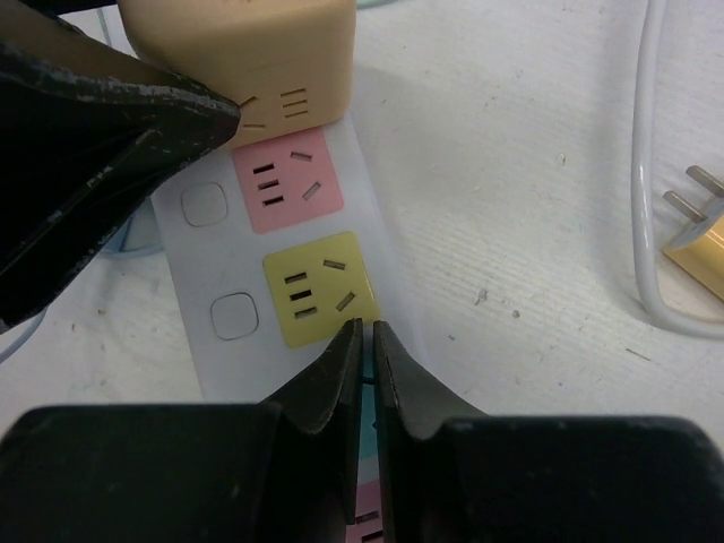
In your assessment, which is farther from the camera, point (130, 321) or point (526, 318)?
point (130, 321)

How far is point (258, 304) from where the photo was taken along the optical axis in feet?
0.50

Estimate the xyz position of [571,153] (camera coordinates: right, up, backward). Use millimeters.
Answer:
(81, 51, -179)

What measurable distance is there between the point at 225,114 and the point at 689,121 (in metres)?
0.17

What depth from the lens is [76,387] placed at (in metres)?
0.20

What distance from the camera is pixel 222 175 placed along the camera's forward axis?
159 millimetres

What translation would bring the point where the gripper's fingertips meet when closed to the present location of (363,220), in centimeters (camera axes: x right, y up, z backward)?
(-0.1, 3.8, -0.6)

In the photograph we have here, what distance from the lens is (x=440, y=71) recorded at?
0.622 feet

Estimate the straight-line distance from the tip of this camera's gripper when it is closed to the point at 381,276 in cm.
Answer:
2.0

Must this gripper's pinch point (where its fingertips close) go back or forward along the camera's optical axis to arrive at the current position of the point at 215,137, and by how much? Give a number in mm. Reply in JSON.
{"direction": "back", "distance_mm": 28}

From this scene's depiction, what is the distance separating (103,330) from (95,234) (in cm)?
11.7

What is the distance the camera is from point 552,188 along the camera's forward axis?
17.9cm

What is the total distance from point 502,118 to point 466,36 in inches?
1.57

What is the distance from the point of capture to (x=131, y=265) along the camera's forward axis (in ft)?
0.66

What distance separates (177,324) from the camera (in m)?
0.20

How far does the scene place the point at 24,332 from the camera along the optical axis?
0.673ft

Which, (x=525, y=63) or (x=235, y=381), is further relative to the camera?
(x=525, y=63)

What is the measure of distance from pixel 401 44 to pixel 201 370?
0.16m

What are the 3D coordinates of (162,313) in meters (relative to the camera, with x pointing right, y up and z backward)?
(-0.093, -0.016, -0.197)

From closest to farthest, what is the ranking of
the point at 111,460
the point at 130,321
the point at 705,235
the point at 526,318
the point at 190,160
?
the point at 111,460 → the point at 190,160 → the point at 705,235 → the point at 526,318 → the point at 130,321

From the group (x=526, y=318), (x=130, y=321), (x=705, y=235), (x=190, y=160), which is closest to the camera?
(x=190, y=160)

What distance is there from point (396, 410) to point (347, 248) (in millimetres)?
86

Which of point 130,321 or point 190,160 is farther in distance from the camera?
point 130,321

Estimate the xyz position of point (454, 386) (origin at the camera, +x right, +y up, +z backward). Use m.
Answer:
(0.033, -0.043, -0.179)

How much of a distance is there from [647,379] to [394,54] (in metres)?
0.17

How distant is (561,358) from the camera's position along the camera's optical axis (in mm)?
173

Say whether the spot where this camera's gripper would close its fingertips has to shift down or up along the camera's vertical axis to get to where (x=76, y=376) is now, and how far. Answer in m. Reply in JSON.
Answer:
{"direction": "down", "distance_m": 0.027}
